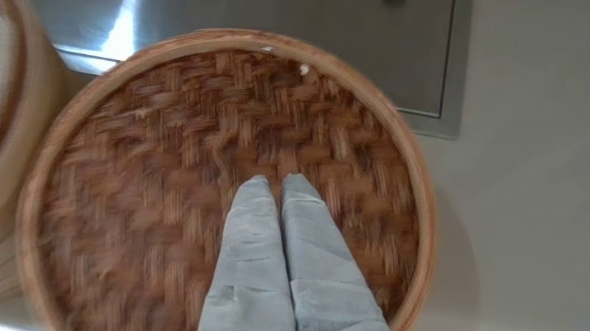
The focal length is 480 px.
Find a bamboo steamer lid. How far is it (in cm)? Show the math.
Location: (231, 104)
Endpoints: (22, 275), (417, 146)
Size in pixels = √((417 - 22)² + (275 - 146)²) = 416 px
True size ≈ 27.8 cm
Distance = focal length · true size / size in pixels = 480 · 27.8 / 416 = 32.1 cm
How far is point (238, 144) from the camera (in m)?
0.338
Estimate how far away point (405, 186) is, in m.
0.327
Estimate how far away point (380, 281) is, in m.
0.312
